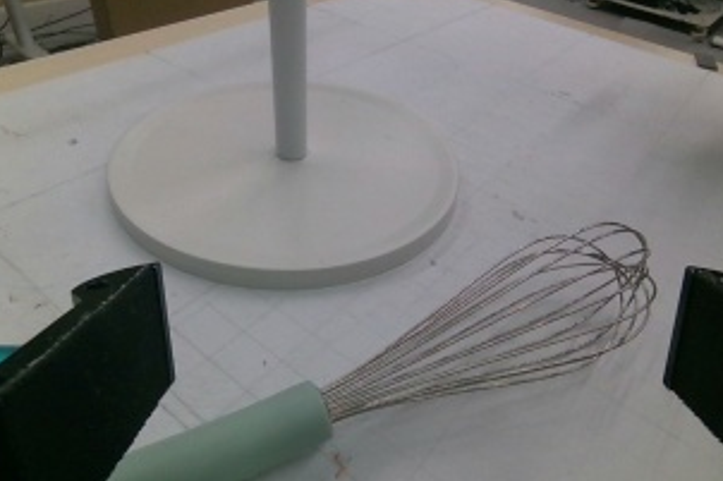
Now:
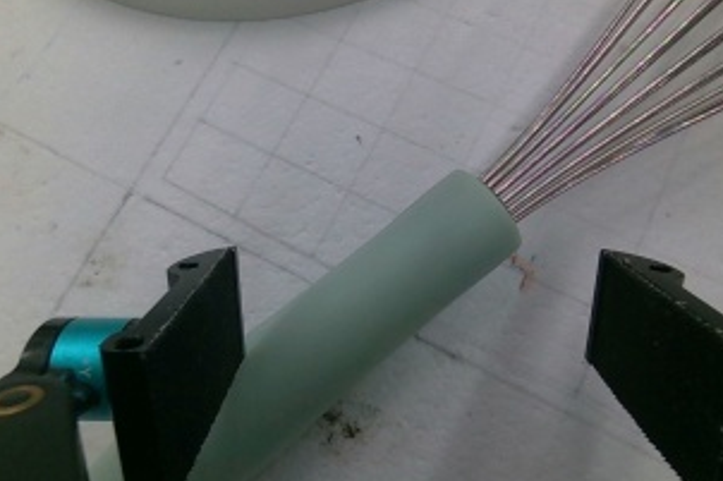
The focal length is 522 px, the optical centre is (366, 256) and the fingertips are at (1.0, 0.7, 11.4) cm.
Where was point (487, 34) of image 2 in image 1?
[361, 325]
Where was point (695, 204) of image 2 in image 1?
[460, 449]
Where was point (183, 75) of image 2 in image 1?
[174, 302]
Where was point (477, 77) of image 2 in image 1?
[347, 345]
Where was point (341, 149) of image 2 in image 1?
[251, 366]
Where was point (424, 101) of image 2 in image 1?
[312, 351]
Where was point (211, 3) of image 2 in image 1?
[207, 269]
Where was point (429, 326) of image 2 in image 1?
out of view
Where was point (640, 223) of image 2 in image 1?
[424, 453]
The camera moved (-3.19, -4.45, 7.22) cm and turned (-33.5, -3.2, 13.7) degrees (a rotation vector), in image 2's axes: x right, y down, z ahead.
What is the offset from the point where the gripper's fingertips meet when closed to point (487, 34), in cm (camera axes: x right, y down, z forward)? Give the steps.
Match in image 1: (361, 325)
Lens distortion: small
With the camera's turn undone = (361, 325) rotated by (33.5, 3.2, -13.7) degrees = (370, 0)
Shift in x = 370 - 487 = -117 px
Pixels from centre = 370 - 366 = 4 px
Depth = (focal length × move right - pixels from centre × move ahead) / shift = (522 × (-3.19) - 4 × 7.22) / (-117) = (-1665.18 - 28.88) / (-117) = -1694.06 / (-117) = 14.5 cm
Right of the camera = (x - centre x) × depth / focal length = (487 - 366) × 14.5 / 522 = 3.4 cm
Down from the camera = (y - centre y) × depth / focal length = (34 - 256) × 14.5 / 522 = -6.2 cm
Offset = (right, down, depth) - fingertips = (3.4, -6.2, 14.5) - (1.0, 0.7, 11.4) = (2.4, -6.9, 3.1) cm
Would the fingertips close on that exact spot? no
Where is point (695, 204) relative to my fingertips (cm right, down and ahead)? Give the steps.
Match in image 1: (460, 449)
Lens distortion: small
With the camera's turn undone = (460, 449) rotated by (33.5, 3.2, -13.7) degrees = (494, 105)
Shift in x = 494 - 695 = -201 px
Pixels from centre = 494 - 366 = 128 px
Depth = (focal length × move right - pixels from centre × move ahead) / shift = (522 × (-3.19) - 128 × 7.22) / (-201) = (-1665.18 - 924.16) / (-201) = -2589.34 / (-201) = 12.9 cm
Right of the camera = (x - centre x) × depth / focal length = (695 - 366) × 12.9 / 522 = 8.1 cm
Down from the camera = (y - centre y) × depth / focal length = (204 - 256) × 12.9 / 522 = -1.3 cm
Offset = (right, down, depth) - fingertips = (8.1, -1.3, 12.9) - (1.0, 0.7, 11.4) = (7.1, -2.0, 1.5) cm
Would the fingertips close on that exact spot? no
